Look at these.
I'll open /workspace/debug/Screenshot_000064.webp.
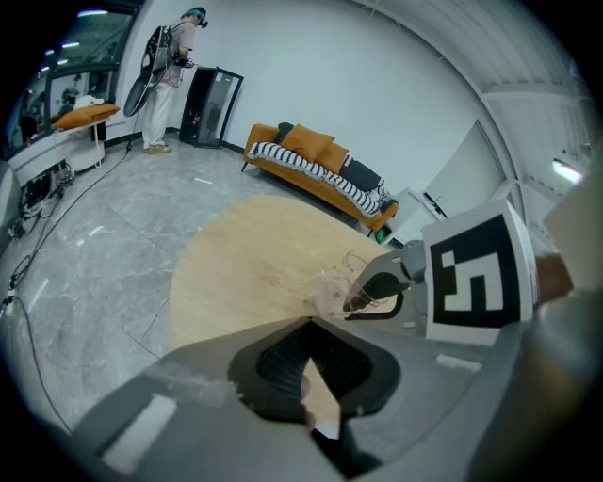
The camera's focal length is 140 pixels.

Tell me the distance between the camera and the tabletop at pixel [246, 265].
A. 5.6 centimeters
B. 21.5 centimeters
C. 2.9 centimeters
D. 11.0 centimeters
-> B. 21.5 centimeters
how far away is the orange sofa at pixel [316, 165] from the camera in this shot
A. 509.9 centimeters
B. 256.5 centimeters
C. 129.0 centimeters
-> C. 129.0 centimeters
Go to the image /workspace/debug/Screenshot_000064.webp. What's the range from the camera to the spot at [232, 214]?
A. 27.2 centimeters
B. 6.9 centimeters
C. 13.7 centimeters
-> A. 27.2 centimeters
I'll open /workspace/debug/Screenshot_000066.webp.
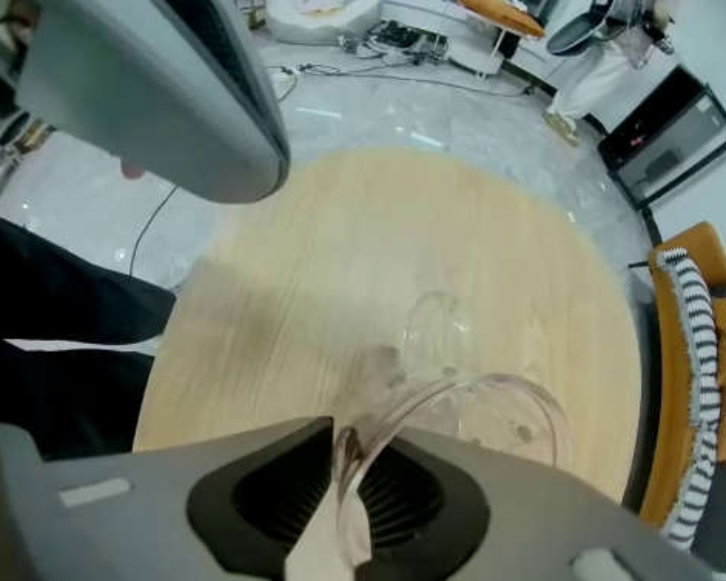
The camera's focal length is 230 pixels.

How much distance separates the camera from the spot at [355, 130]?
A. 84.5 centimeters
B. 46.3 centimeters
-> A. 84.5 centimeters
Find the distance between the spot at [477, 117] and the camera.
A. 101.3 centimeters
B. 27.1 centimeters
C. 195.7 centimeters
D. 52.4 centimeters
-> A. 101.3 centimeters
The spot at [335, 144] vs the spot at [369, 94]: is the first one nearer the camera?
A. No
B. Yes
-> B. Yes
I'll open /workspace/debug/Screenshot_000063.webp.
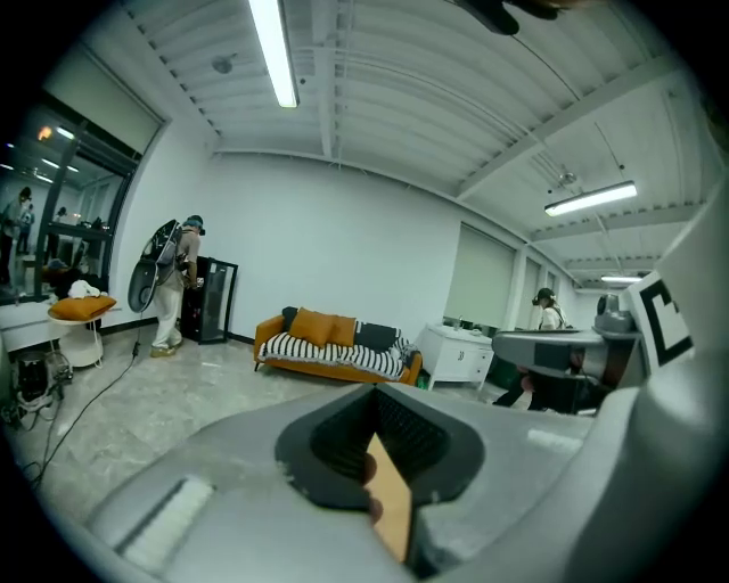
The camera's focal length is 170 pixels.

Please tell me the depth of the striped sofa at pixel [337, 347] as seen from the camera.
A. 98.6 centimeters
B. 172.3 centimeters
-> B. 172.3 centimeters
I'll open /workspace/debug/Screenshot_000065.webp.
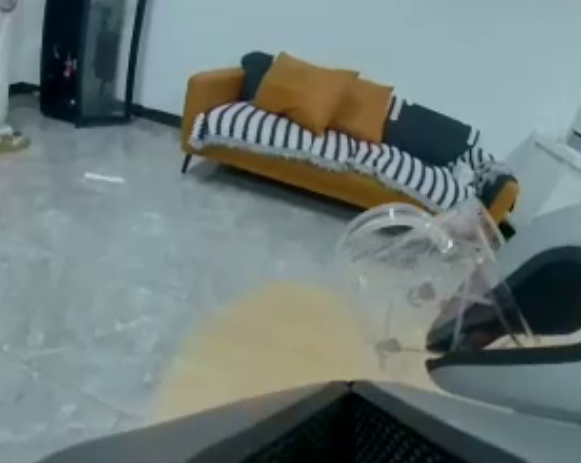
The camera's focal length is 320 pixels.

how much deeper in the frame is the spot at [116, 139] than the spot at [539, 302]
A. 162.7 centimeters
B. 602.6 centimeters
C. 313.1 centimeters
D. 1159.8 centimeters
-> A. 162.7 centimeters
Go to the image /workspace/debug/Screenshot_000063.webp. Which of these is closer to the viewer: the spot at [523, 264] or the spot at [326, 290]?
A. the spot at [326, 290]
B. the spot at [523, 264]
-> A. the spot at [326, 290]
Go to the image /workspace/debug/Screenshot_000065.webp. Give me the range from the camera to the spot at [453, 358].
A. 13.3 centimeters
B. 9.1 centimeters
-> A. 13.3 centimeters
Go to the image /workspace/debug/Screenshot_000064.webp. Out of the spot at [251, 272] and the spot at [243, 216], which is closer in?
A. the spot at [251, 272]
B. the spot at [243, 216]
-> A. the spot at [251, 272]
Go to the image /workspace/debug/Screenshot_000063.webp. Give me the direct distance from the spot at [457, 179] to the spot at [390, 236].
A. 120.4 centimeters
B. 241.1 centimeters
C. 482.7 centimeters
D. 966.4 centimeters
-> A. 120.4 centimeters
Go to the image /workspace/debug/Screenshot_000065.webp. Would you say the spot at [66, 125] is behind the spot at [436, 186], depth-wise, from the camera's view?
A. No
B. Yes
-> B. Yes
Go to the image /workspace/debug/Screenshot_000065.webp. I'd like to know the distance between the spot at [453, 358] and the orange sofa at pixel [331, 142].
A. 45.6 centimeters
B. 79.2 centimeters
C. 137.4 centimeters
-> C. 137.4 centimeters
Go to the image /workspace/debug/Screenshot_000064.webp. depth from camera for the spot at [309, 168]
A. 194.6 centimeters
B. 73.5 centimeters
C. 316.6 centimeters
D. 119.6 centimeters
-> D. 119.6 centimeters
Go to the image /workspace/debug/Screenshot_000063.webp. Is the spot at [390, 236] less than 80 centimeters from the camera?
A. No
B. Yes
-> A. No
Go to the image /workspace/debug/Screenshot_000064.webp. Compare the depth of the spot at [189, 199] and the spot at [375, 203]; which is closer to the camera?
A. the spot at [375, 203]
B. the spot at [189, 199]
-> B. the spot at [189, 199]
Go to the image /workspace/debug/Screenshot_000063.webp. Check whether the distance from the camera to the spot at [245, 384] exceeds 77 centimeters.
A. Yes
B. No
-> A. Yes
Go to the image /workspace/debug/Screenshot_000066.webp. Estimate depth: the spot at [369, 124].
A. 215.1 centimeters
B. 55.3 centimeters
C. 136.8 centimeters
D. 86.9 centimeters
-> D. 86.9 centimeters
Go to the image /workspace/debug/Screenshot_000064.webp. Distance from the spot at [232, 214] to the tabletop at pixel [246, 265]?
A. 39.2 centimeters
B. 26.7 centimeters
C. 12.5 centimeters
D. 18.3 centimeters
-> C. 12.5 centimeters
